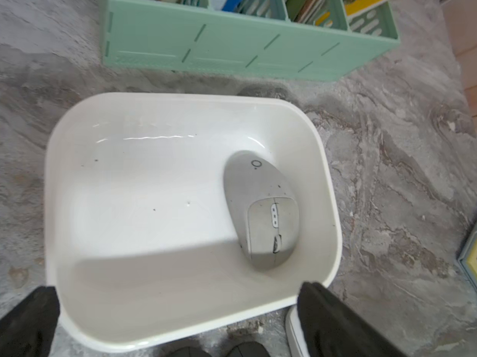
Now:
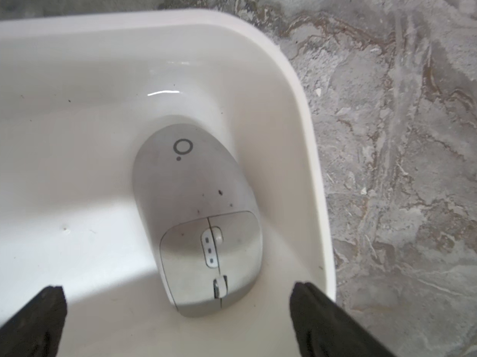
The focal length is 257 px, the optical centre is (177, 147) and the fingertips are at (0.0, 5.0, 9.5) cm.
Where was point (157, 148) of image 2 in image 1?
[241, 162]
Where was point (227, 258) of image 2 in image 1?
[283, 222]
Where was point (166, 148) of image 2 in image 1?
[247, 163]
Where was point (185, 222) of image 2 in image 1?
[262, 199]
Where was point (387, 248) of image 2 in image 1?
[370, 255]
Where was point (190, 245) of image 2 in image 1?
[264, 211]
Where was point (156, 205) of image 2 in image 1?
[245, 189]
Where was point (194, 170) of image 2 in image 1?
[264, 174]
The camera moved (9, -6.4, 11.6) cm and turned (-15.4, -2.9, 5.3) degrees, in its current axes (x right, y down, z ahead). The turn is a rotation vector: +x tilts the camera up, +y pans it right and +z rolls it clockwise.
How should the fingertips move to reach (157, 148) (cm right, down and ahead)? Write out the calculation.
In image 1: (241, 162)
Lens distortion: small
With the camera's turn undone = (241, 162) rotated by (15.4, 2.9, -5.3) degrees = (255, 85)
Parallax in x = 255 − 157 = 98 px
Pixels from centre = 255 − 177 = 78 px
Depth = (focal length × move right − pixels from centre × move ahead) / parallax = (257 × 9 − 78 × 11.6) / 98 = (2313 − 904.8) / 98 = 1408.2 / 98 = 14.4 cm
Right of the camera = (x − centre x) × depth / focal length = (157 − 177) × 14.4 / 257 = -1.1 cm
Down from the camera = (y − centre y) × depth / focal length = (148 − 147) × 14.4 / 257 = 0.1 cm
Offset = (right, down, depth) − fingertips = (-1.1, 0.1, 14.4) − (0.0, 5.0, 9.5) = (-1.1, -4.9, 4.9) cm
Between the fingers? no
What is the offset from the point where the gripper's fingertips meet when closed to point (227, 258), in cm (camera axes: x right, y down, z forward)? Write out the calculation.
In image 1: (283, 222)
Lens distortion: small
With the camera's turn undone = (283, 222) rotated by (15.4, 2.9, -5.3) degrees = (298, 141)
Parallax in y = 141 − 258 = -117 px
Pixels from centre = 141 − 147 = -6 px
Depth = (focal length × move down − pixels from centre × move ahead) / parallax = (257 × (-6.4) − (-6) × 11.6) / (-117) = (-1644.8 − (-69.6)) / (-117) = -1575.2 / (-117) = 13.5 cm
Right of the camera ≈ 2.6 cm
Down from the camera ≈ 5.4 cm
Offset = (right, down, depth) − fingertips = (2.6, 5.4, 13.5) − (0.0, 5.0, 9.5) = (2.6, 0.4, 4.0) cm
Between the fingers? no
